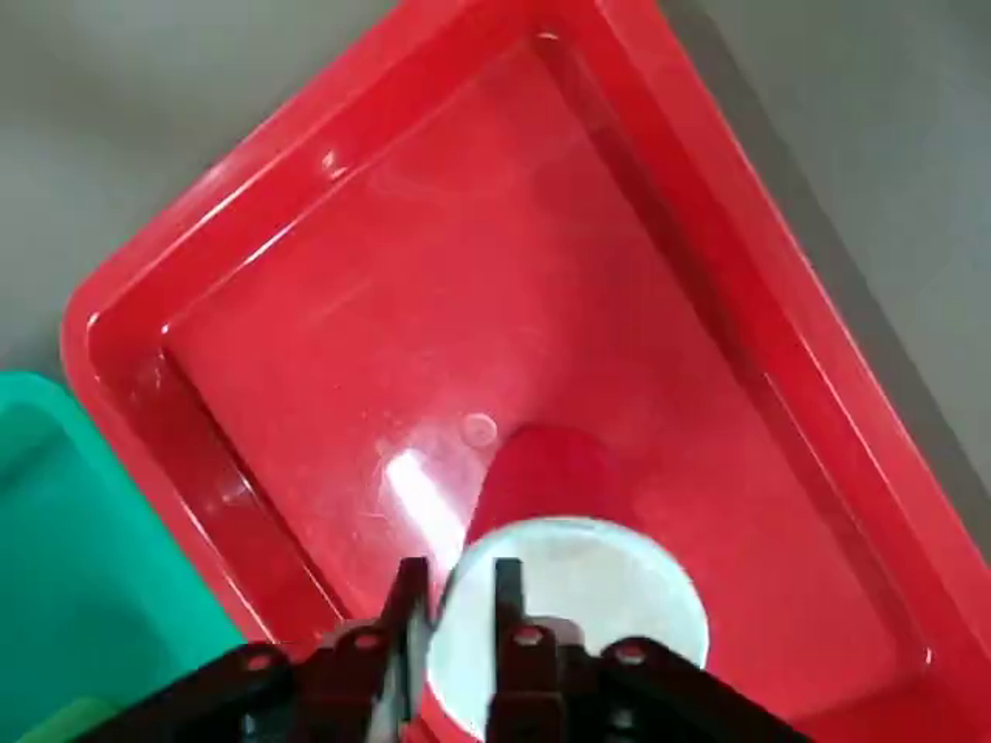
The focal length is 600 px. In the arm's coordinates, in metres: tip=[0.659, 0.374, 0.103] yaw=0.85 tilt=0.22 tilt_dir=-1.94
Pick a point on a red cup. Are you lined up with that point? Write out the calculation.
Red cup: at (550, 542)
Going straight down, the gripper lands at: (464, 584)
Error right in the picture ≈ 0.022 m
Error up in the picture ≈ 0.014 m
Picture right, in the arm's axes = (cos(yaw), sin(yaw)) = (cos(0.85), sin(0.85)) = (0.660, 0.751)
Picture up, in the arm's axes = (-sin(yaw), cos(yaw)) = (-0.751, 0.660)
Move = error right × picture right + error up × picture up = 0.022 × (0.660, 0.751) + 0.014 × (-0.751, 0.660) = (0.004, 0.026) m
Target = tip + move = (0.659, 0.374) + (0.004, 0.026) = (0.663, 0.400) m
Length of the move = √(0.004² + 0.026²) = 0.026 m
Lined up (within 0.02 m)? 0.026 ≥ 0.02, so no
